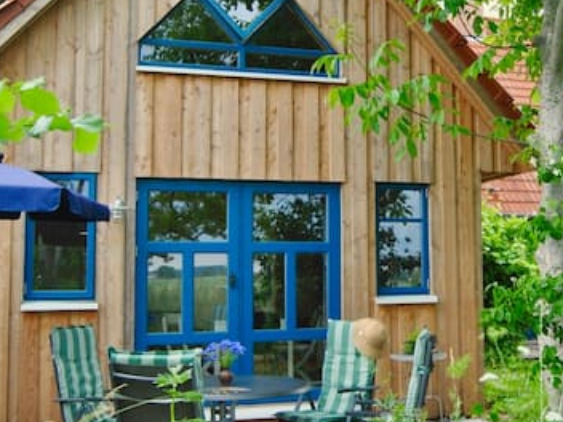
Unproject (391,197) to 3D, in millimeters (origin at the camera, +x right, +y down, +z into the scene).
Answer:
(1185, -147, 10251)

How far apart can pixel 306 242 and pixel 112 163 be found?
2.10 meters

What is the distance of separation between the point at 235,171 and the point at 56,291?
2.04 metres

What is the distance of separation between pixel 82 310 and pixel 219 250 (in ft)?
4.74

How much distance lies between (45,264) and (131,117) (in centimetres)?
161

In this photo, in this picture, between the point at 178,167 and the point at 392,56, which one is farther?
the point at 178,167

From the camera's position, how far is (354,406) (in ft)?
24.5

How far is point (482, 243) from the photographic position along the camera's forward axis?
37.4 ft

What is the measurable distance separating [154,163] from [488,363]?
4455mm

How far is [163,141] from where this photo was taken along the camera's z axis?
9479 millimetres

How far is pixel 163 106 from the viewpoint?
31.2 ft

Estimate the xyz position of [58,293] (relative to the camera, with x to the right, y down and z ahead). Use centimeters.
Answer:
(-207, 77, 923)

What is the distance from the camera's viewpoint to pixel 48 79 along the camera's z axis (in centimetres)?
922

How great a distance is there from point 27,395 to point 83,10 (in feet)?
12.0

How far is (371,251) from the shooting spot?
9.98m

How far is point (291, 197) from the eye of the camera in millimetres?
9936

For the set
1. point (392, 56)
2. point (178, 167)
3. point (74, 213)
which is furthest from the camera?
point (178, 167)

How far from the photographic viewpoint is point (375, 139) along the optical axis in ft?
33.0

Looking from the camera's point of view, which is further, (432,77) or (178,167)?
(178,167)

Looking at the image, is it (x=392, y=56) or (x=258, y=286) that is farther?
(x=258, y=286)

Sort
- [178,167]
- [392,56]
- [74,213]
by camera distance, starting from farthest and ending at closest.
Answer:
[178,167]
[392,56]
[74,213]

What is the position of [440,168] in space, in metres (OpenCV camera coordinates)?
(1.74, -0.46, 10.31)

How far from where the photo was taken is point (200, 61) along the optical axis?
9.79 meters
